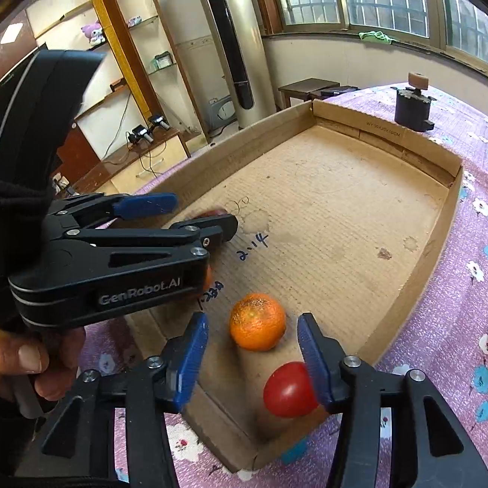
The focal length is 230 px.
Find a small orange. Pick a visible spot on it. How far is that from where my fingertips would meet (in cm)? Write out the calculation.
Where the fingertips would meet: pixel (253, 322), depth: about 12.9 cm
Small orange: pixel (258, 319), depth: about 11.8 cm
Ahead = object depth - fingertip depth = 11.8 - 12.9 = -1.1 cm
Right of the fingertips: about 0.3 cm
Down from the fingertips: about -0.5 cm
Total distance = sqrt(ahead^2 + right^2 + down^2) = sqrt((-1.1)^2 + 0.3^2 + (-0.5)^2) = 1.2 cm
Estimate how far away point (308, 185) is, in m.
0.20
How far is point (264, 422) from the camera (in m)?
0.11
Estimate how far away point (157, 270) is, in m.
0.08
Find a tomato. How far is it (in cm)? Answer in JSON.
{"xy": [289, 397], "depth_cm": 9.5}
